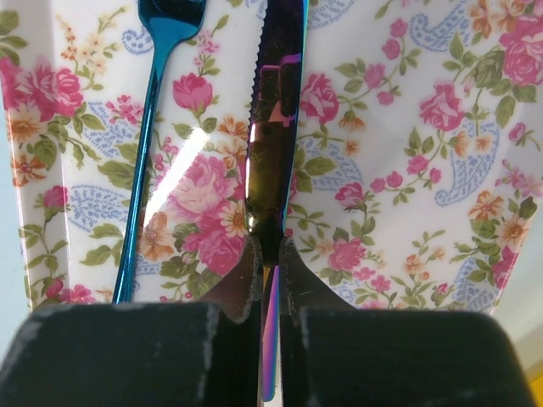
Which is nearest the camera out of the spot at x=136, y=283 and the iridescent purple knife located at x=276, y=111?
The spot at x=136, y=283 and the iridescent purple knife located at x=276, y=111 differ in depth, and the closer of them is the iridescent purple knife located at x=276, y=111.
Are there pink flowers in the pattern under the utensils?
Yes, the pattern includes pink flowers.
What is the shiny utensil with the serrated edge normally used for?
Cutting food.
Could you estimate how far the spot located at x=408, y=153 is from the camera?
The image puts the spot located at x=408, y=153 at a depth of 0.143 metres.
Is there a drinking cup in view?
No, there isn't.
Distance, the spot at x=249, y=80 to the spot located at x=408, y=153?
From the spot at x=249, y=80 to the spot located at x=408, y=153 it is 0.073 metres.
